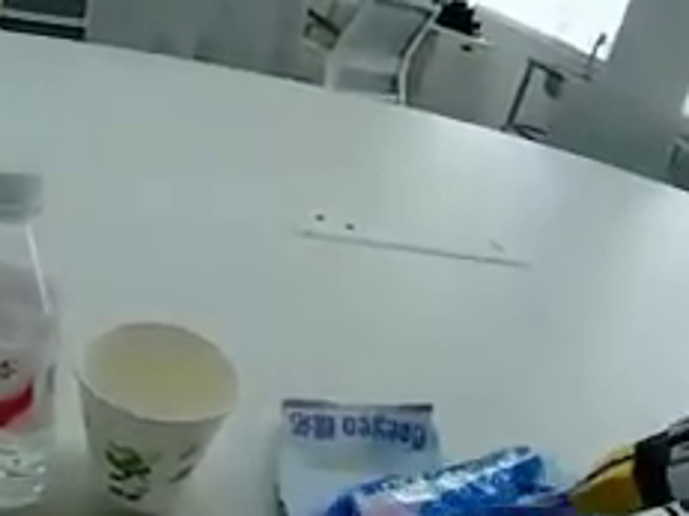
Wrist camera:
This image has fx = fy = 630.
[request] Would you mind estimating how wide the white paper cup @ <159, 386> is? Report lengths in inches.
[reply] approximately 2.7 in
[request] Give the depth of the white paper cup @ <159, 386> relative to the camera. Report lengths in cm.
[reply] approximately 29.7 cm
